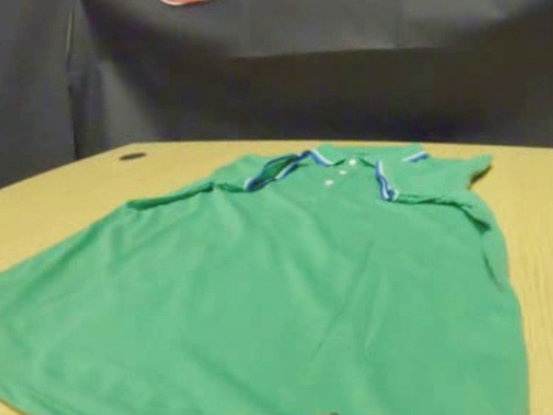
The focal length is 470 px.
<question>Looking at this photo, is the spot at (233, 91) or the spot at (552, 213) farther from where the picture was taken? Format: JSON</question>
<answer>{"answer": "spot at (233, 91)"}</answer>
<question>Which is the far one, the spot at (368, 142) or the spot at (292, 398)? Format: JSON</question>
<answer>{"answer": "spot at (368, 142)"}</answer>
<question>Nearer to camera: the spot at (371, 68), or the spot at (480, 36)? Format: JSON</question>
<answer>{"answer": "spot at (480, 36)"}</answer>
<question>So how far away from us is the spot at (408, 132) in this picture in inches? Format: JSON</question>
<answer>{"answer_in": 32.3}</answer>
<question>How far apart are the spot at (292, 398) and the spot at (368, 142) in real space, point to point in inches? Format: JSON</question>
<answer>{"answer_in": 24.9}</answer>
